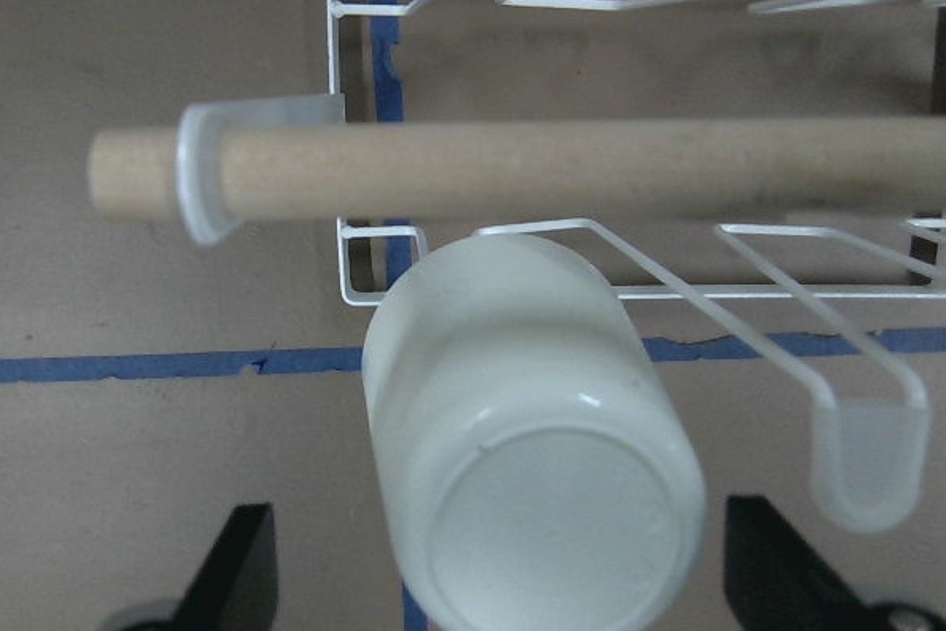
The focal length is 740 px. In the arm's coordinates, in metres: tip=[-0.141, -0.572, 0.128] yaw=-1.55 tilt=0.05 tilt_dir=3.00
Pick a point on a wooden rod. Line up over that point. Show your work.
Wooden rod: at (654, 169)
Where the gripper would land: (496, 520)
Gap right in the image ≈ 0.019 m
Gap up in the image ≈ 0.078 m
Image right, in the arm's axes = (cos(yaw), sin(yaw)) = (cos(-1.55), sin(-1.55)) = (0.021, -1.000)
Image up, in the arm's axes = (-sin(yaw), cos(yaw)) = (1.000, 0.021)
Move = gap right × image right + gap up × image up = 0.019 × (0.021, -1.000) + 0.078 × (1.000, 0.021) = (0.078, -0.017) m
New position = tip + move = (-0.141, -0.572) + (0.078, -0.017) = (-0.063, -0.589) m
Distance to move = √(0.078² + (-0.017)²) = 0.080 m
Lined up to begin with (within 0.02 m)? 0.080 ≥ 0.02, so no
